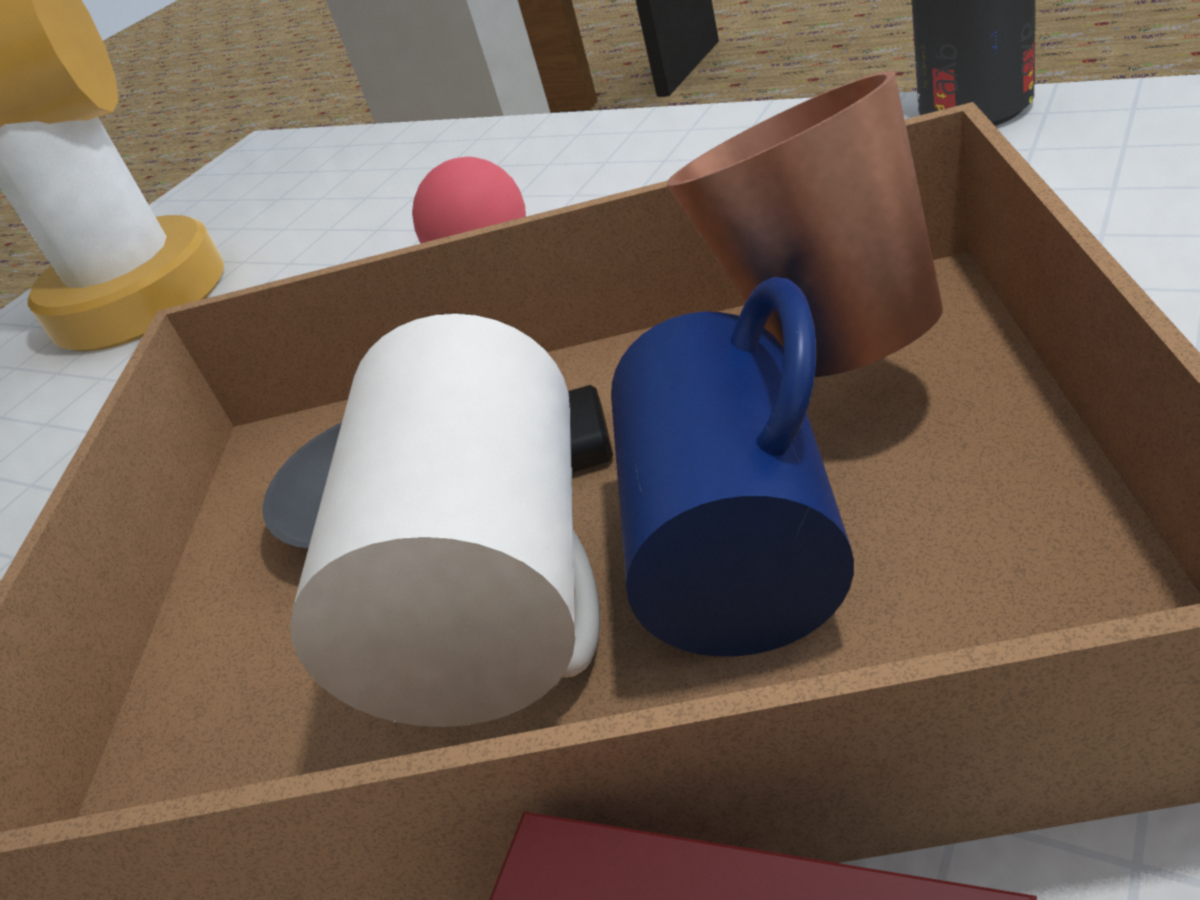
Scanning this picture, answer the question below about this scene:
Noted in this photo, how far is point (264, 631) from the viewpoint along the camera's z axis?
41.8 cm

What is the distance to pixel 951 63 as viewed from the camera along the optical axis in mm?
576

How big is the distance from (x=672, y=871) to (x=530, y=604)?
0.080m

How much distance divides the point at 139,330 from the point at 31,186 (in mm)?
104

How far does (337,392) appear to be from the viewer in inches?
21.17

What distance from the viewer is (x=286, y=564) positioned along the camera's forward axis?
0.448 metres

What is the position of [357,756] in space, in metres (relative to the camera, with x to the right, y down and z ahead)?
(-0.084, 0.106, 0.357)

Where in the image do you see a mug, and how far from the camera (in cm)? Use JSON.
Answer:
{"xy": [448, 532], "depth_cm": 26.9}

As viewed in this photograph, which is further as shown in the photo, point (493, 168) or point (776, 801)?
point (493, 168)

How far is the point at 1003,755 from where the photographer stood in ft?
0.851

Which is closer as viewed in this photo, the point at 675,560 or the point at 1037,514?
the point at 675,560

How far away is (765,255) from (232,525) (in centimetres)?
27.8

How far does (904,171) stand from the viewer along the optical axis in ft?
1.189

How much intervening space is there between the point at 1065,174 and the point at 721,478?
1.129 feet

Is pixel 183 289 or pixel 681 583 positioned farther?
pixel 183 289

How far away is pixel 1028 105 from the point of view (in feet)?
1.994

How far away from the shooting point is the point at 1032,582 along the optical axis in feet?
1.119

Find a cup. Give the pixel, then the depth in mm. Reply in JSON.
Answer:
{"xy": [824, 219], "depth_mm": 353}

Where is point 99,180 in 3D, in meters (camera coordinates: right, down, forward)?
(-0.313, -0.168, 0.642)
